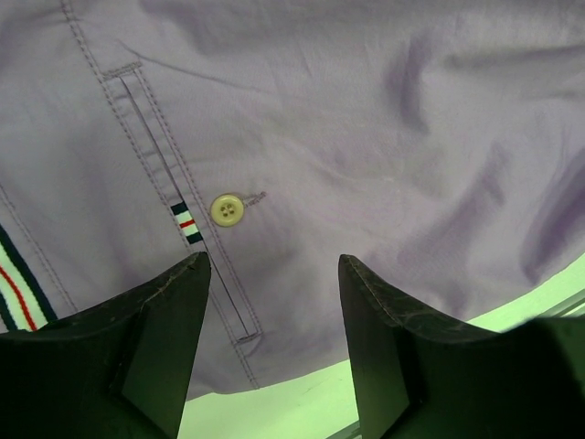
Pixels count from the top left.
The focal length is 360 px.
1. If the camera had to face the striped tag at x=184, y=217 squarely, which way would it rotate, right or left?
left
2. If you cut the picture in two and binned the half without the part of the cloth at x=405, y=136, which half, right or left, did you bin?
left
